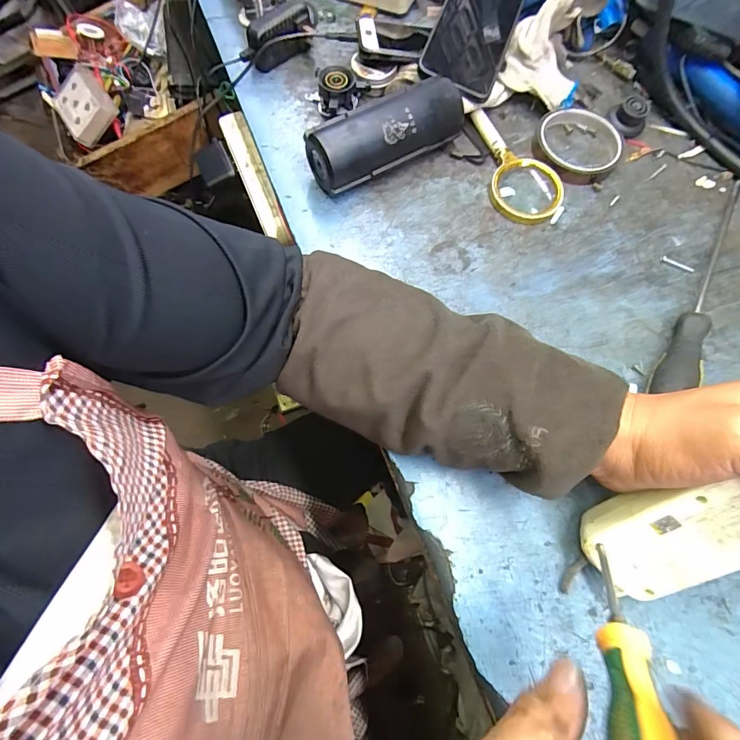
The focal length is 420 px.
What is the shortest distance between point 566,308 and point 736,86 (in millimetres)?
291

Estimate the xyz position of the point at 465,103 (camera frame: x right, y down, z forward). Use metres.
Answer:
(0.097, -0.271, 0.429)

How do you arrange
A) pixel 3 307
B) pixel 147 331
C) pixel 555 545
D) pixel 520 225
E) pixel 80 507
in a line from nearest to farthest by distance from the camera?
pixel 3 307
pixel 80 507
pixel 147 331
pixel 555 545
pixel 520 225

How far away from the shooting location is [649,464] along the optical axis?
23.8cm

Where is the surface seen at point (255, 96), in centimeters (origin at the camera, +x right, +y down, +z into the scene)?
(-12.6, -29.9, 46.2)

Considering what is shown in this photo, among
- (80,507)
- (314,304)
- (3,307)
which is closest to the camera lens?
(3,307)

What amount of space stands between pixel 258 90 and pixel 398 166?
18.6cm

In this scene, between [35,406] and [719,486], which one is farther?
[719,486]

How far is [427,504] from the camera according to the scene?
31.4cm

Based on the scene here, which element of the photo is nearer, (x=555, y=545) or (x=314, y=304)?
(x=314, y=304)

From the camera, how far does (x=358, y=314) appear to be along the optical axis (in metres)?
0.28

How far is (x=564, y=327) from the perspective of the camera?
0.38 metres

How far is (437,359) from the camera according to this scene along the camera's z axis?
0.853ft

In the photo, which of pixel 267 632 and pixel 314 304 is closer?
pixel 314 304

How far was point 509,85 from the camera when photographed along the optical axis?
0.45 m

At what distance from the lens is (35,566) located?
171mm

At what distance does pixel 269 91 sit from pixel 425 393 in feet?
1.33

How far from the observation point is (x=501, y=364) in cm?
25.5

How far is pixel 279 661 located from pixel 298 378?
0.21m

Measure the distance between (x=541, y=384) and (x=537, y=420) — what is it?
23 mm

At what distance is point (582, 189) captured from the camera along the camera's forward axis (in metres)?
0.43

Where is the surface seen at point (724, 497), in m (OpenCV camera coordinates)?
(0.197, 0.071, 0.234)

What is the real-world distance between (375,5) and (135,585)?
61.5 cm
